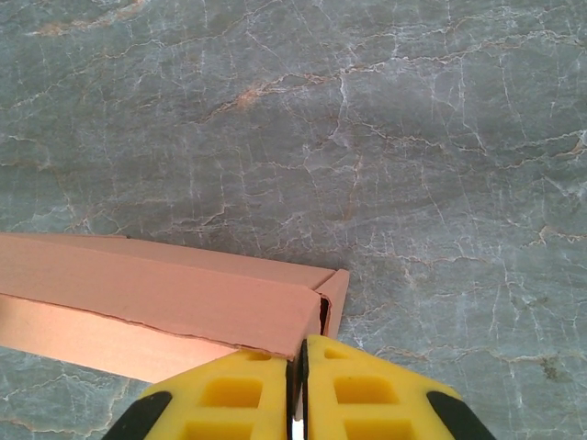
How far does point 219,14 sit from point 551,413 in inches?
12.32

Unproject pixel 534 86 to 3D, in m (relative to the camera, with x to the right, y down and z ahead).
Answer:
(0.138, -0.076, 0.202)

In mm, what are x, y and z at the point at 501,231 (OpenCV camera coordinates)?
(118, 6, 201)

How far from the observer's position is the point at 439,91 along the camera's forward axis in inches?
8.32

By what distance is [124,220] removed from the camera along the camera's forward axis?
246 millimetres

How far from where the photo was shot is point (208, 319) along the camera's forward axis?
80 mm

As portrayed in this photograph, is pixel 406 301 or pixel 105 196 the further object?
pixel 105 196

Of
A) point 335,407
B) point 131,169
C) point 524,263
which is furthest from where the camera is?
point 131,169

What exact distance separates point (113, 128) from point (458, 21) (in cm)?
23.6

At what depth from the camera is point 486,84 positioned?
20.7 cm

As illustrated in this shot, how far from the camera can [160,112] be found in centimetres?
24.5

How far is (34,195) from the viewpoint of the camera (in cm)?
26.1

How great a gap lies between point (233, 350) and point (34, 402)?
0.26 m

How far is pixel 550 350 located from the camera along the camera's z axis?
192 mm

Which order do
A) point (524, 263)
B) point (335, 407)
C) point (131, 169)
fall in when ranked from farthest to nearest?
point (131, 169) → point (524, 263) → point (335, 407)

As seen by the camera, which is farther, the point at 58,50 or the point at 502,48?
the point at 58,50

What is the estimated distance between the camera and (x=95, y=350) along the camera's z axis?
0.08m

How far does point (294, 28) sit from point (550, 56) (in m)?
0.15

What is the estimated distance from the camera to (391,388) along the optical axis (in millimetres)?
65

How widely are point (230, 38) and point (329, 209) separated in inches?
5.27

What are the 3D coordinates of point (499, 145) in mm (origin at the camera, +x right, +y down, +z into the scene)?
(118, -43, 203)

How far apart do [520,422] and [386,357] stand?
77mm
